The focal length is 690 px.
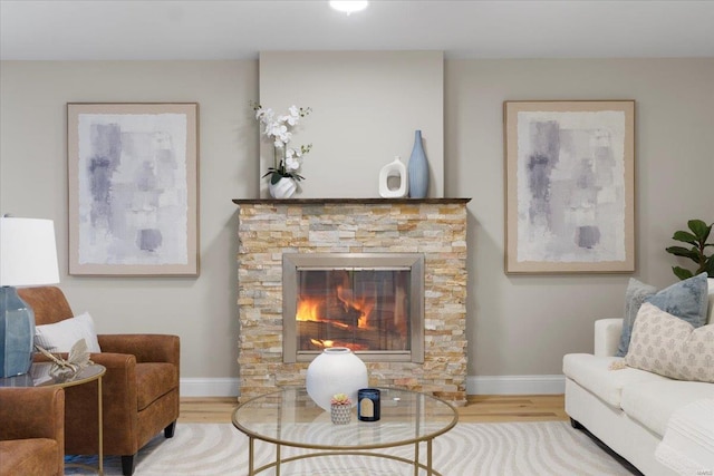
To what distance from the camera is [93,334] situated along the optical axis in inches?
147

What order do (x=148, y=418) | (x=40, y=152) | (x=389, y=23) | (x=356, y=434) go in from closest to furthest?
(x=356, y=434), (x=148, y=418), (x=389, y=23), (x=40, y=152)

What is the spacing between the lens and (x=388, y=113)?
4.96m

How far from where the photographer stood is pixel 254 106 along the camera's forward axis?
200 inches

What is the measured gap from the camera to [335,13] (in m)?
4.16

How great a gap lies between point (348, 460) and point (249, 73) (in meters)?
2.97

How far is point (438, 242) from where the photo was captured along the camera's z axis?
187 inches

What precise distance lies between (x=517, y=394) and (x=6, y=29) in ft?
14.2

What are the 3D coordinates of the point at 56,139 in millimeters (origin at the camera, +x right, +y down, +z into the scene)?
(-2255, -736, 5141)

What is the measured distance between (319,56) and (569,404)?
291 cm

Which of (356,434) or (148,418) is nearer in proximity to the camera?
(356,434)

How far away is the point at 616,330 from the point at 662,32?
2.04 metres

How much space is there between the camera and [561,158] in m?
5.13

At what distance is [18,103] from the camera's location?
5.12 m

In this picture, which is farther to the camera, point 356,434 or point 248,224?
point 248,224

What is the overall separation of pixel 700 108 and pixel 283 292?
134 inches

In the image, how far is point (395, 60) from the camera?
4961mm

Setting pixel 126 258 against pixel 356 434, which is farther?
pixel 126 258

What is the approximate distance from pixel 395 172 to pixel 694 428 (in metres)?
2.81

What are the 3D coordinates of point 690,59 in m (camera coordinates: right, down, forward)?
(2.52, -1.35, 5.19)

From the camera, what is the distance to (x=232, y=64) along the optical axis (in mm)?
5152

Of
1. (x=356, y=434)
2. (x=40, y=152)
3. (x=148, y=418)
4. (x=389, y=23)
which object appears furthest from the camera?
(x=40, y=152)

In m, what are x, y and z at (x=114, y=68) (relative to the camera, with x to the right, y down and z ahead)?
(-1.82, -1.27, 5.14)
